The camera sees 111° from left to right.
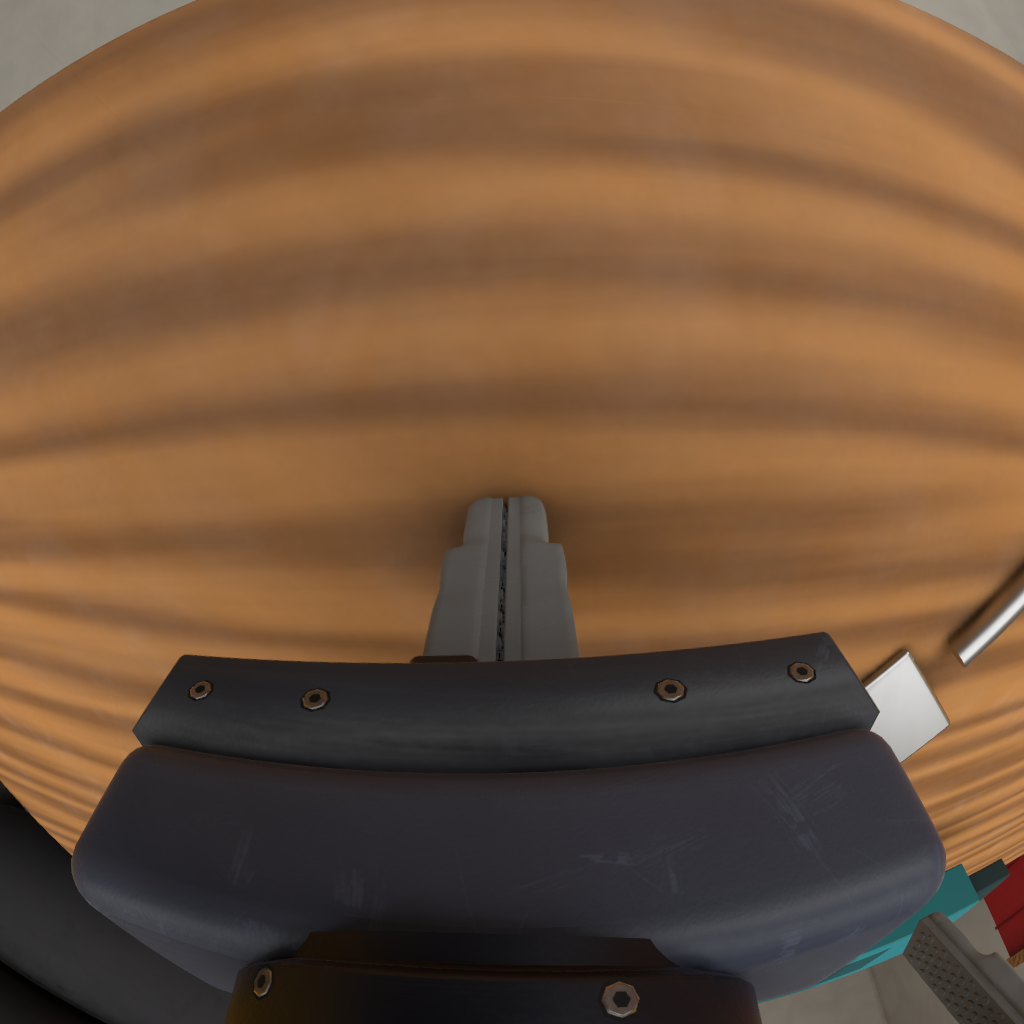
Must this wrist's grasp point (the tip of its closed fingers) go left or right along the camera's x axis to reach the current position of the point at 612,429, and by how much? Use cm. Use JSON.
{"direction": "right", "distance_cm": 3.0}

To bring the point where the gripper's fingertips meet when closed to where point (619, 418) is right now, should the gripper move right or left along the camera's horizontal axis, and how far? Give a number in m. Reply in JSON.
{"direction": "right", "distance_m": 0.032}

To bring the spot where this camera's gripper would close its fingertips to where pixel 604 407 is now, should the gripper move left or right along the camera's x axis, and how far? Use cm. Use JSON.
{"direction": "right", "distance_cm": 2.7}

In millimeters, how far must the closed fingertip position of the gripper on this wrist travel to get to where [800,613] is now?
119

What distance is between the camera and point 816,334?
0.13 metres

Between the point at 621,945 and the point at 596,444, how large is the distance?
0.428ft

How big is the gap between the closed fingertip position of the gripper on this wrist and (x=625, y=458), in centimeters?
4.1

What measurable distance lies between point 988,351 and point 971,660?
0.474 ft

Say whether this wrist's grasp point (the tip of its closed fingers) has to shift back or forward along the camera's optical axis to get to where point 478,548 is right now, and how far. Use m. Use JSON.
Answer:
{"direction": "back", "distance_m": 0.033}

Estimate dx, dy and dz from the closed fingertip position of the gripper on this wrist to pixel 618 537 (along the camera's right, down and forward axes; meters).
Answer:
(0.035, 0.004, 0.002)

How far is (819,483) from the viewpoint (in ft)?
0.51

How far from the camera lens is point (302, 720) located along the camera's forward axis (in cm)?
6.6

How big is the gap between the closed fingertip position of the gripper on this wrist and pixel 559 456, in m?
0.03

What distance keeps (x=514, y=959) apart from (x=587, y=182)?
0.15 metres

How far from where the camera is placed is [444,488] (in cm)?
15.8

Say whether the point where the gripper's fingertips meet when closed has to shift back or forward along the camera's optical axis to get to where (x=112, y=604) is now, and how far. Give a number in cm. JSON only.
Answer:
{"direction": "forward", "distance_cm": 1.9}

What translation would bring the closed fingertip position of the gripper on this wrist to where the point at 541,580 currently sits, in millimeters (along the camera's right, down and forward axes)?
(8, 11, -47)

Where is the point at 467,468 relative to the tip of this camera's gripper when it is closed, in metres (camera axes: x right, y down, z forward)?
(-0.012, -0.017, -0.008)

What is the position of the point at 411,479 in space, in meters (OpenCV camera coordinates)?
(-0.030, -0.010, 0.157)

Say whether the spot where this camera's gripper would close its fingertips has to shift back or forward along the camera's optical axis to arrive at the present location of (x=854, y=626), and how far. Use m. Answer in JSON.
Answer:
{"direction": "forward", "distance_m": 0.021}
